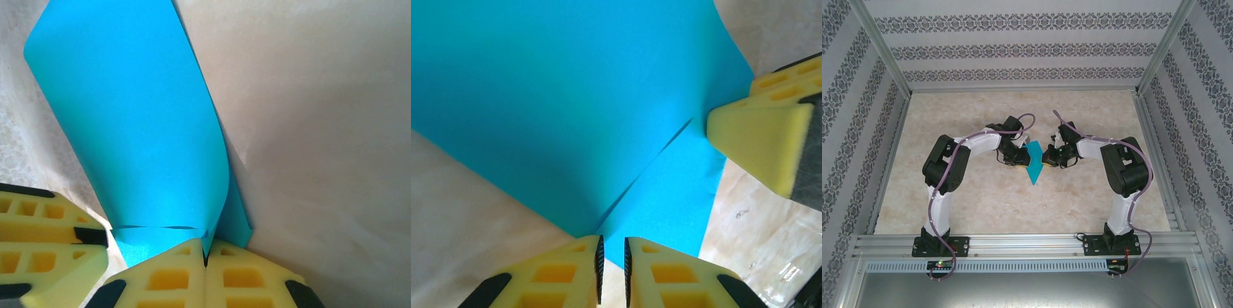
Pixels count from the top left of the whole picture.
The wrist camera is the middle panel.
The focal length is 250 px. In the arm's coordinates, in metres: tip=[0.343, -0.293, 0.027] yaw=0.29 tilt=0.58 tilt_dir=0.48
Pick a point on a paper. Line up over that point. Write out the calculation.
Paper: at (572, 109)
Where the gripper would land: (600, 232)
Error right in the image ≈ -0.010 m
Error up in the image ≈ 0.051 m
Image right, in the arm's axes = (cos(yaw), sin(yaw)) = (cos(0.29), sin(0.29)) = (0.958, 0.286)
Image up, in the arm's axes = (-sin(yaw), cos(yaw)) = (-0.286, 0.958)
Move = error right × image right + error up × image up = -0.010 × (0.958, 0.286) + 0.051 × (-0.286, 0.958) = (-0.024, 0.046) m
Target = tip + move = (0.343, -0.293) + (-0.024, 0.046) = (0.319, -0.247) m
Distance to move = √((-0.024)² + 0.046²) = 0.052 m
Lined up before moving (within 0.02 m)? 0.052 ≥ 0.02, so no
